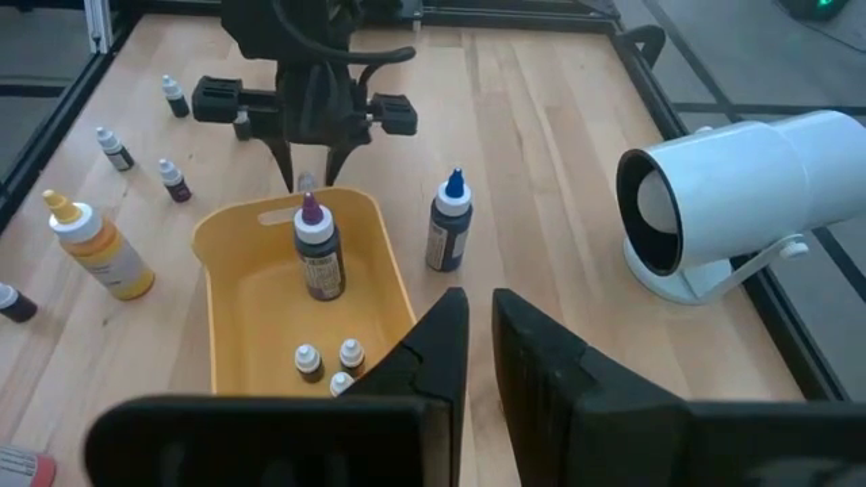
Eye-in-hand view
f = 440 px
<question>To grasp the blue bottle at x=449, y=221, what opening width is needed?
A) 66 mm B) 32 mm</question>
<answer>B</answer>
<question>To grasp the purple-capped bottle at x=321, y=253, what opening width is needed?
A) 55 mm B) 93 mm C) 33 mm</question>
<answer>C</answer>
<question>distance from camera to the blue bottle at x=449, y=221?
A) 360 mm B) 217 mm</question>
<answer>A</answer>
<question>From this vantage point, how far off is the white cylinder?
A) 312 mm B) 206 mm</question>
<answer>A</answer>
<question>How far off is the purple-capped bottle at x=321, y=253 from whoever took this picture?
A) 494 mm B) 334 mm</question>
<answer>B</answer>
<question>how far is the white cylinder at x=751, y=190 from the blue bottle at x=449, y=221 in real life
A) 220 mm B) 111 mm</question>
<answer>A</answer>
